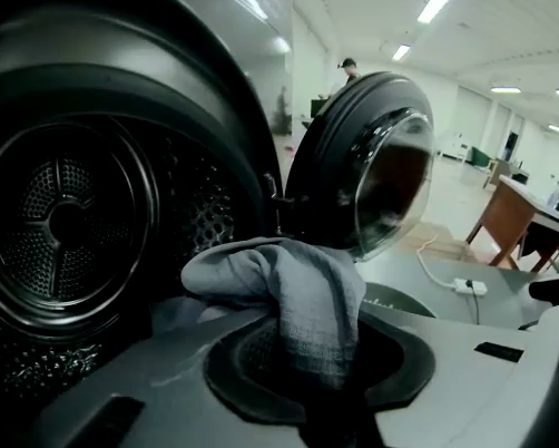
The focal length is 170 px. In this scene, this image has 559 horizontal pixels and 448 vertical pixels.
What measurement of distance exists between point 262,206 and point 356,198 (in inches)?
5.37

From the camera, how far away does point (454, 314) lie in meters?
0.416

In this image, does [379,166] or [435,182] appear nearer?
[379,166]

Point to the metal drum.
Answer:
[62,223]

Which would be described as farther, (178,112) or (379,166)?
(379,166)

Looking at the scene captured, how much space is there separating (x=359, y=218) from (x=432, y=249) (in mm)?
1009

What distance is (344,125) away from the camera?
18.2 cm

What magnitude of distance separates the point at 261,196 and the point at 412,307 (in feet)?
1.297

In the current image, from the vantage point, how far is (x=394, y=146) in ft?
0.714

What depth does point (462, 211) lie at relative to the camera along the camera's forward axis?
55.01 inches

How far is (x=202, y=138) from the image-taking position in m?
0.129

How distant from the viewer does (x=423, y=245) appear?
2.696 feet

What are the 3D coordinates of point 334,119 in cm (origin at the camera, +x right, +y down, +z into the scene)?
(6.5, -13.2, 18.2)

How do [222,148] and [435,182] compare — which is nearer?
[222,148]

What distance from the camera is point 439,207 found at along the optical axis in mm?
1498

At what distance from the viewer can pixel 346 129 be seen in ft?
0.608

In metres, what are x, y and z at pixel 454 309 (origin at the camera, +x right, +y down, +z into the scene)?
(0.710, 0.377, 0.431)

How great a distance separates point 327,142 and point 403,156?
17.7 cm
